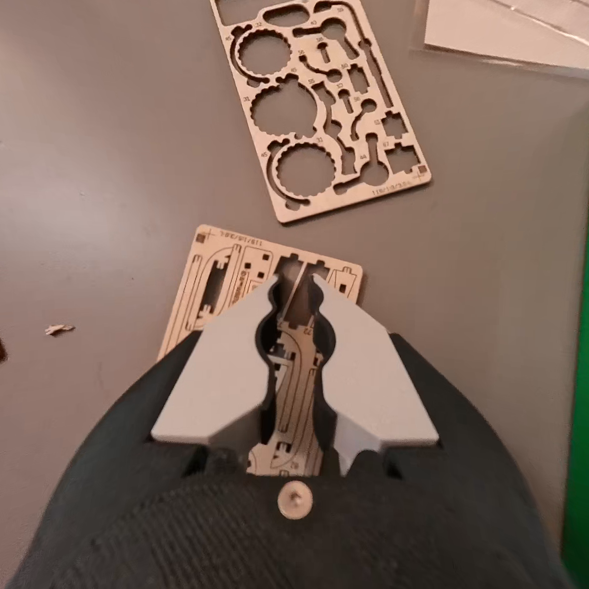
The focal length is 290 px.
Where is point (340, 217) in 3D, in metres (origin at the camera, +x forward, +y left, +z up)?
(0.163, -0.026, 0.044)

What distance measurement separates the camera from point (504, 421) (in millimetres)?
141

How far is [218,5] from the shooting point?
0.621 feet

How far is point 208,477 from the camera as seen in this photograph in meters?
0.054

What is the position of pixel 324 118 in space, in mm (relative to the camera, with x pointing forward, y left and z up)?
(171, -18, 103)

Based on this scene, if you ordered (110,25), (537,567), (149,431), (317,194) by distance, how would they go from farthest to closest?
1. (110,25)
2. (317,194)
3. (149,431)
4. (537,567)

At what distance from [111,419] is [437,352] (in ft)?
0.468

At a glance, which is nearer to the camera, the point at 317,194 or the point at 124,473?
the point at 124,473

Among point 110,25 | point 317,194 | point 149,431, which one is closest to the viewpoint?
point 149,431

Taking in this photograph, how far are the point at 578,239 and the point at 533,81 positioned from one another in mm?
101

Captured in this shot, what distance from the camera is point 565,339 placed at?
0.148m

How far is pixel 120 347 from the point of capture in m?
0.152

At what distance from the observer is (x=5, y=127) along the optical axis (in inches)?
6.97

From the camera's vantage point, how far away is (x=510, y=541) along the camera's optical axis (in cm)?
4.7

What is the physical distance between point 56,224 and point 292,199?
0.135 m

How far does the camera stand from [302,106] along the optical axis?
0.176m

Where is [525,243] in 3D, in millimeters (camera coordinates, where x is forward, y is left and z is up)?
(157, -127, 28)

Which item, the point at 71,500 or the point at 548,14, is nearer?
the point at 71,500

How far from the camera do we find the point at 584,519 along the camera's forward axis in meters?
0.123

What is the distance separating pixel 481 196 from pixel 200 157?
0.535 feet

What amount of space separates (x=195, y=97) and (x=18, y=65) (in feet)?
0.376

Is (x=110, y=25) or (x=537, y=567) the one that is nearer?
(x=537, y=567)

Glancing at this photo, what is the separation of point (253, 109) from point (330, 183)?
2.59 inches
